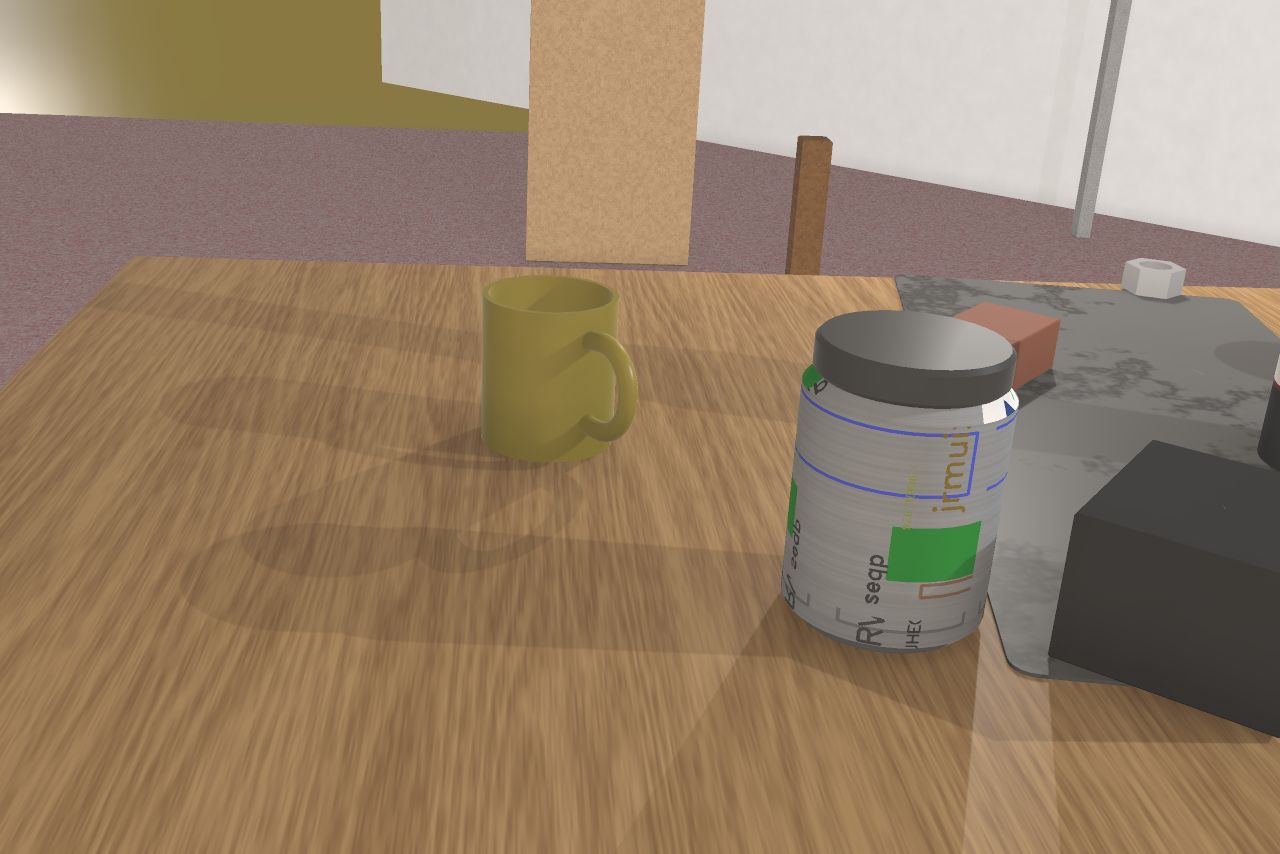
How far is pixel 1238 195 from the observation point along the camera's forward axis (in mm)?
4047

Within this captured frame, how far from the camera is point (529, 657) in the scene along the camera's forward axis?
0.515 meters

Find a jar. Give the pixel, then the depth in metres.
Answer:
(898,479), 0.498 metres

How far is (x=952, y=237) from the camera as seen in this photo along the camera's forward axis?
391.1cm

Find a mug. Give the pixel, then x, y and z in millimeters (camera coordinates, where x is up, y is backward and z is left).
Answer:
(553, 369), at (28, -668, 43)

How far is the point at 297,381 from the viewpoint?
775 millimetres

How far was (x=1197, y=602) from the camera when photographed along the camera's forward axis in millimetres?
490

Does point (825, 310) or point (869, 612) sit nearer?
point (869, 612)

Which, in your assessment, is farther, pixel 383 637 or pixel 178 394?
pixel 178 394

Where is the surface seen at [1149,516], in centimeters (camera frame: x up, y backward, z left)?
(-3.4, -50.9, -19.1)

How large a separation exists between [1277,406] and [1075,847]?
1.260 ft

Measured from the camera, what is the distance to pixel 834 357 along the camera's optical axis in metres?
0.504

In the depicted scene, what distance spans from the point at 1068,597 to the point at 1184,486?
6.9 cm

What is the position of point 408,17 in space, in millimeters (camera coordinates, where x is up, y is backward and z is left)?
(1791, -5935, 1012)

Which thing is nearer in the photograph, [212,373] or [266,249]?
[212,373]

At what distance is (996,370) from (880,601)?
9.8 cm

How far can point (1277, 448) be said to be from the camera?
0.722 m

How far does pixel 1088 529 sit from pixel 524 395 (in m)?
0.286

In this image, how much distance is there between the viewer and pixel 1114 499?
522mm
